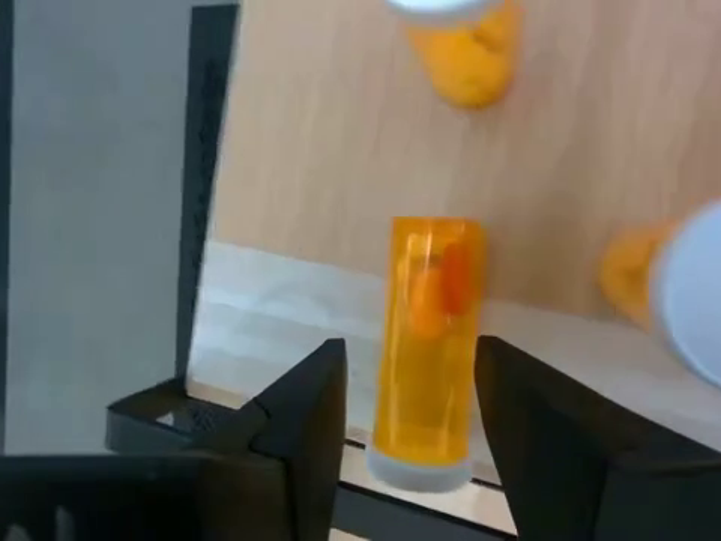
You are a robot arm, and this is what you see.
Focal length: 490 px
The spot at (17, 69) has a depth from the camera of 144 centimeters.
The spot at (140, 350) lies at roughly 138 centimeters from the camera.
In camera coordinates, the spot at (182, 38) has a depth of 128 centimeters.
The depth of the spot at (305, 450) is 7 centimeters.
